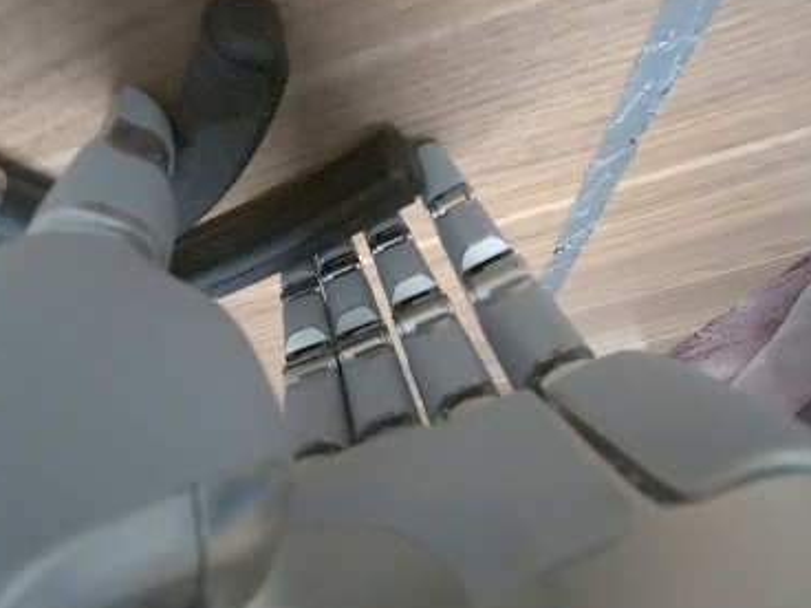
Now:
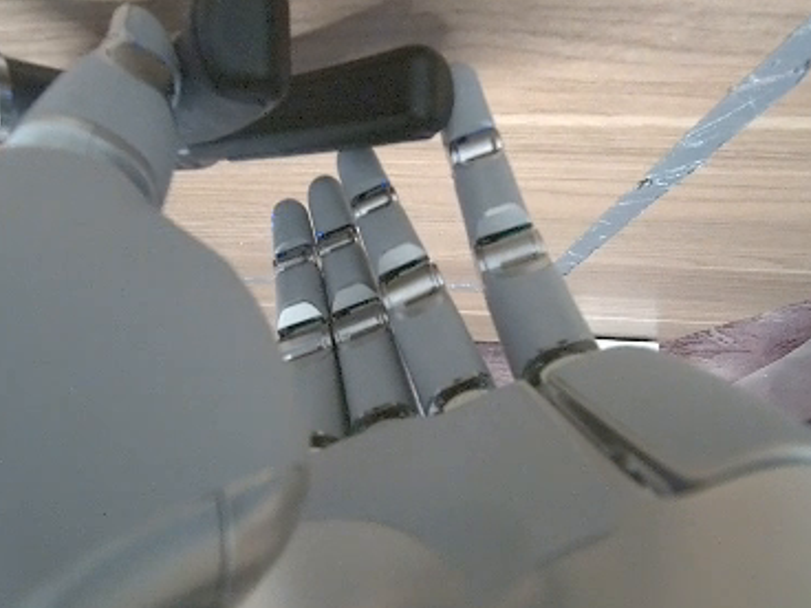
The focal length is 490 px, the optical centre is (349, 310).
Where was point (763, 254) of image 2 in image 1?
[696, 266]
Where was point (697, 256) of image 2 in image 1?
[640, 286]
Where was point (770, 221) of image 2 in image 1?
[682, 243]
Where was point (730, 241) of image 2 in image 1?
[660, 266]
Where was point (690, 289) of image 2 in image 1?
[652, 312]
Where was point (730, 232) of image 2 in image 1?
[655, 261]
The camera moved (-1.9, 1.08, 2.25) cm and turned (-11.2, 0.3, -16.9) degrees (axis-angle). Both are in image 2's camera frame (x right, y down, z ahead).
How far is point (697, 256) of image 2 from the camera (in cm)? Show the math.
Same point in image 1: (640, 286)
Lens distortion: small
Without the rotation = (640, 286) rotated by (11.2, -0.3, 16.9) degrees = (648, 277)
Shift in x = 648 - 697 = -49 px
Pixels from centre = 648 - 349 = 299 px
Depth = (focal length * move right - pixels from centre * move ahead) / shift = (490 * (-1.9) - 299 * 2.25) / (-49) = (-931 - 672.75) / (-49) = -1603.75 / (-49) = 32.7 cm
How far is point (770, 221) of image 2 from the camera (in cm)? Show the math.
Same point in image 1: (682, 243)
Lens distortion: small
Without the rotation = (682, 243) rotated by (11.2, -0.3, 16.9) degrees = (706, 248)
Shift in x = 706 - 770 = -64 px
Pixels from centre = 706 - 349 = 357 px
Depth = (focal length * move right - pixels from centre * move ahead) / shift = (490 * (-1.9) - 357 * 2.25) / (-64) = (-931 - 803.25) / (-64) = -1734.25 / (-64) = 27.1 cm
